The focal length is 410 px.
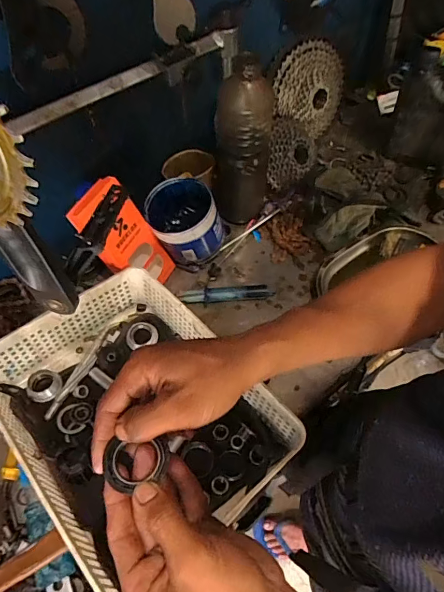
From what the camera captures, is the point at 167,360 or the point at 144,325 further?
the point at 144,325

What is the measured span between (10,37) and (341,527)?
58.4 cm

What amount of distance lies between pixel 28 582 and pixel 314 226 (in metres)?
0.605

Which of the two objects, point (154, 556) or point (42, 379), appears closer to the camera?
point (154, 556)

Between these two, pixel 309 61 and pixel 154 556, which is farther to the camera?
pixel 309 61

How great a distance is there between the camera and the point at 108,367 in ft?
1.814

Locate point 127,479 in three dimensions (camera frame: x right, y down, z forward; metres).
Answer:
(-0.071, 0.139, 0.308)

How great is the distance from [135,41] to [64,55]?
3.29 inches

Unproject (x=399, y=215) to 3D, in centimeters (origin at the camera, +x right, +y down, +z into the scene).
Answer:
(29.6, -13.3, 67.6)

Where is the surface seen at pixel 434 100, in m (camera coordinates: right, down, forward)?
(0.323, -0.296, 0.619)

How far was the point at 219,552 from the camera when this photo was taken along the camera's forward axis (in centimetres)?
26.1

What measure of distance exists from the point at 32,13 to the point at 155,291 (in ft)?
1.094

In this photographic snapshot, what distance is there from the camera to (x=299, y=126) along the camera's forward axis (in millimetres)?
732

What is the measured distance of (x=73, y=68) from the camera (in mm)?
458

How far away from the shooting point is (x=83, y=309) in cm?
55.9

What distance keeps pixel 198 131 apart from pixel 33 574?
61.0cm

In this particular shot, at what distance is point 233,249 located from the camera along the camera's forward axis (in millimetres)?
671

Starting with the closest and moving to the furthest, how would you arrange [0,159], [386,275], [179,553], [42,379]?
[0,159]
[179,553]
[386,275]
[42,379]

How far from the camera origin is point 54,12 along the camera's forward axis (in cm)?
41.4

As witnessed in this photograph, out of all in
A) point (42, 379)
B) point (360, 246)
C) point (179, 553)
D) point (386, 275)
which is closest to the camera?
point (179, 553)

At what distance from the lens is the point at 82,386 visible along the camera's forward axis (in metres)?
0.532

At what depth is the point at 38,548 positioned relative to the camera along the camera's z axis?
45.1 cm

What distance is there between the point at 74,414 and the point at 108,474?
23.7cm
